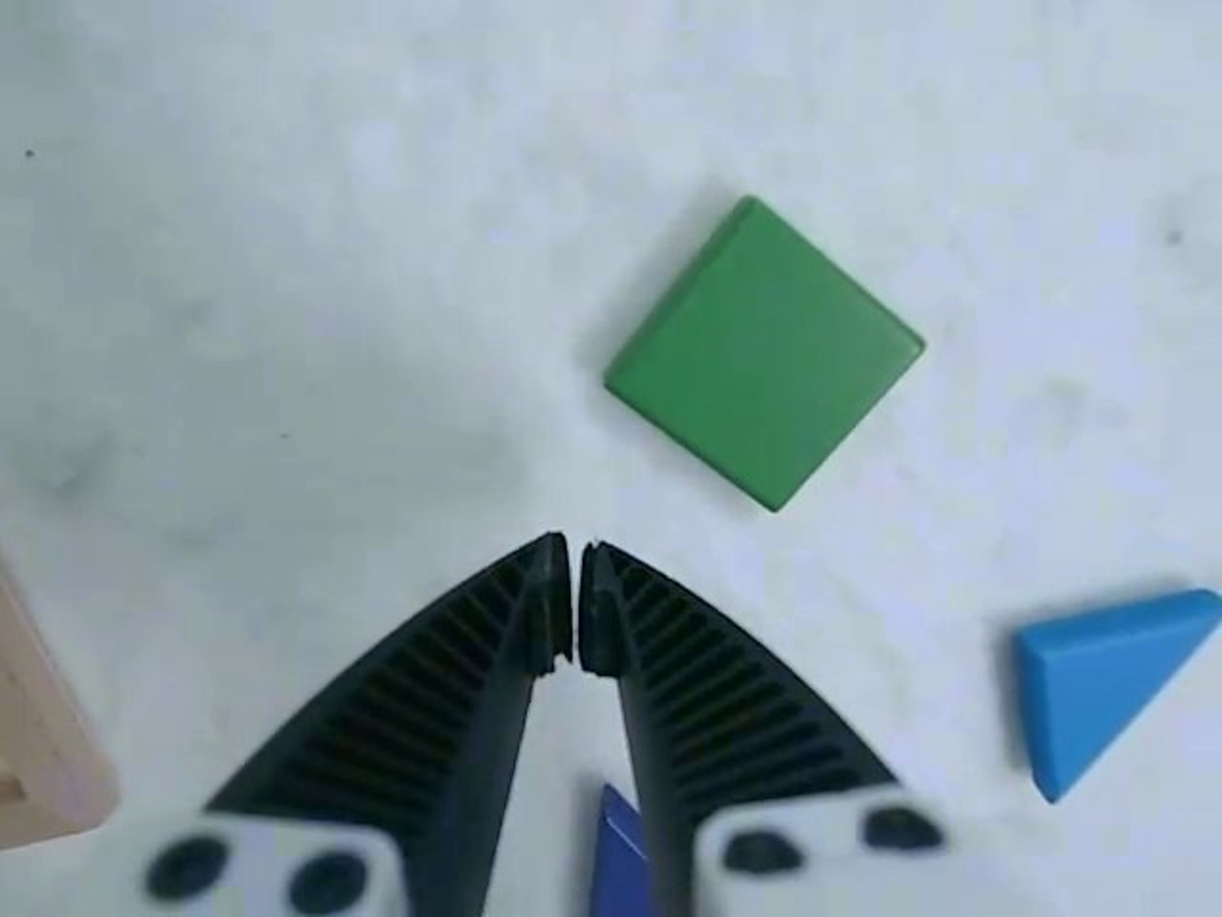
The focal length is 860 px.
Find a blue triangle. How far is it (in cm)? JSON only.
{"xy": [1110, 679], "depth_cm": 15.4}
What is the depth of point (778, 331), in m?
0.133
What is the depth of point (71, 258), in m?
0.141
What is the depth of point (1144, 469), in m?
0.148
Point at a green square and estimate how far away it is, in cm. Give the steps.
Location: (764, 356)
Edges: (685, 448), (838, 267)
Span in the image = sqrt((838 - 685)**2 + (448 - 267)**2) = 237 px
Physical span ~ 3.6 cm
Depth = focal length * physical span / span in the image = 860 * 3.6 / 237 = 13.1 cm
